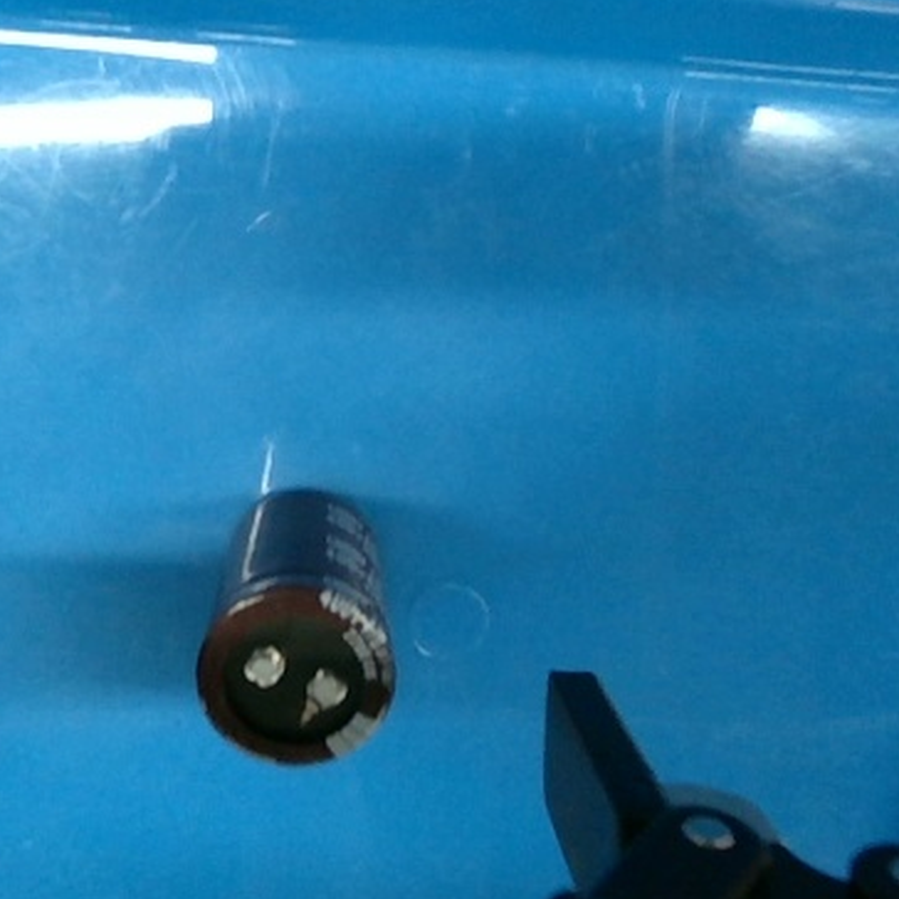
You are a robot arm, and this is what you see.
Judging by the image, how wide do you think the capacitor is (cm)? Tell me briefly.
Something like 2.6 centimetres.
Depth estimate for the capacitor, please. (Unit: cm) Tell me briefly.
About 14.3 centimetres from the camera.
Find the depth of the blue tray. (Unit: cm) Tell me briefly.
Depth: 17.5 centimetres.
